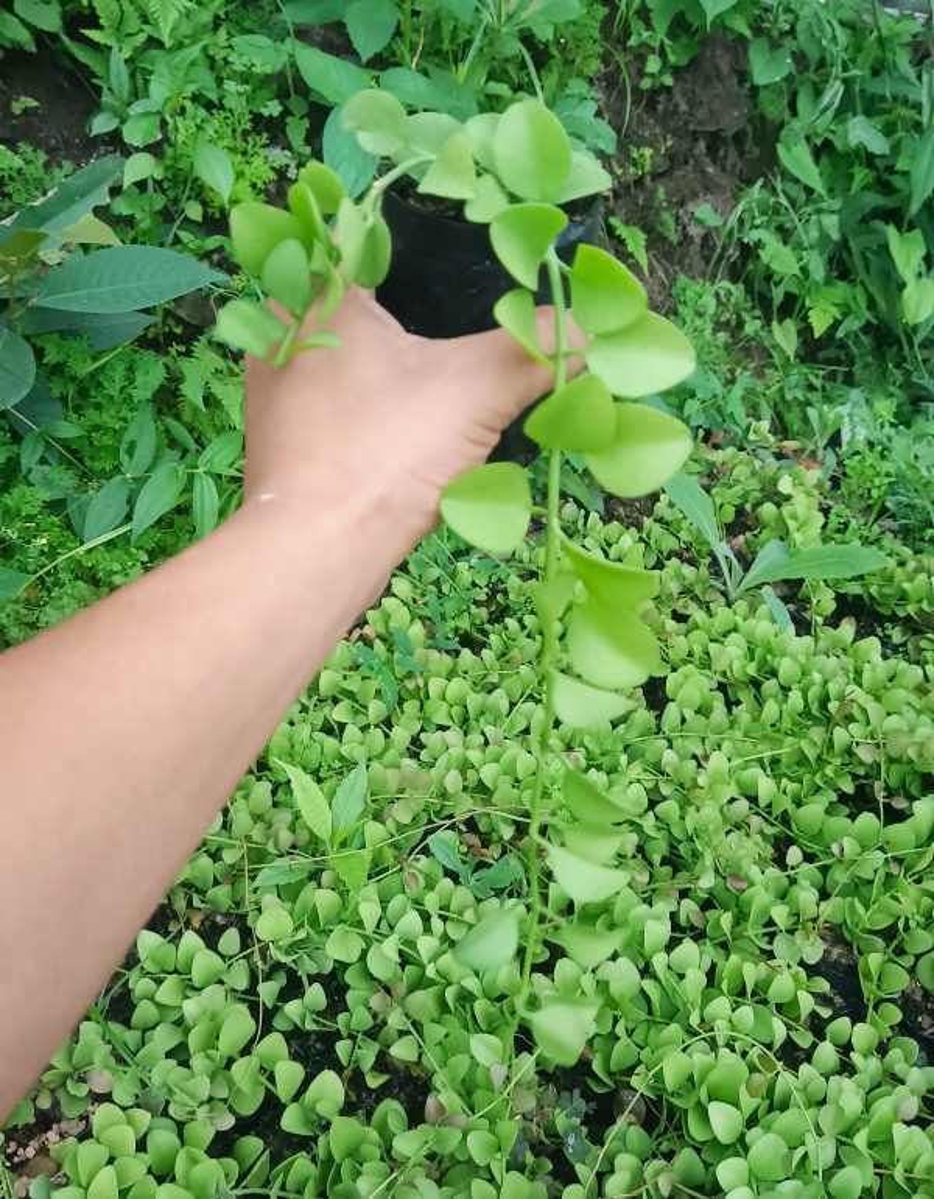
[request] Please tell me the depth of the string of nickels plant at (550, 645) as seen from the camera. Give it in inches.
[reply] 16.3
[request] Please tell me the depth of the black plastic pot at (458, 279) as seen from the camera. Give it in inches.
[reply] 21.0
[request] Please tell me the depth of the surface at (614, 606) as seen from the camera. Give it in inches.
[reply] 15.5
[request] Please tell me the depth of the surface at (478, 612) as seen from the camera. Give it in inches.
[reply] 29.9
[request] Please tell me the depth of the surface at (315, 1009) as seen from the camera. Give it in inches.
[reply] 23.4
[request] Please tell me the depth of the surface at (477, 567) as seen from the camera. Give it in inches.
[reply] 31.1
